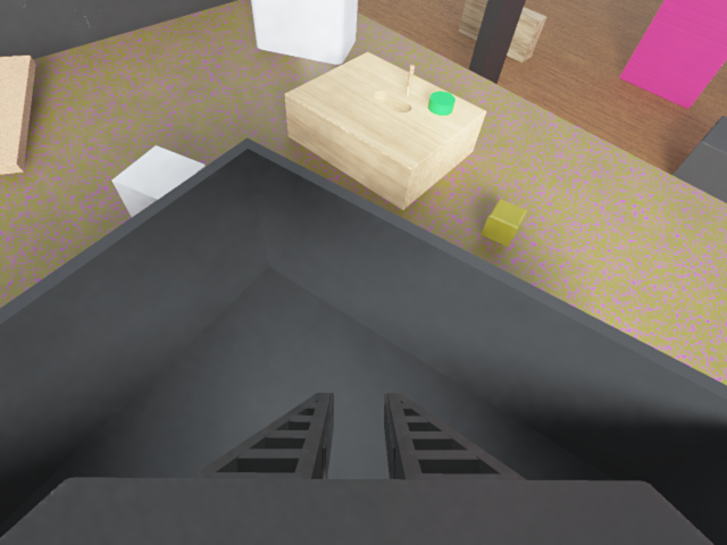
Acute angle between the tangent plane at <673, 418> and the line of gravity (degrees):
0
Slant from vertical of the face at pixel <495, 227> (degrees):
0
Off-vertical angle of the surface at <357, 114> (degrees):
90
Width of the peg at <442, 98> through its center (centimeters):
3
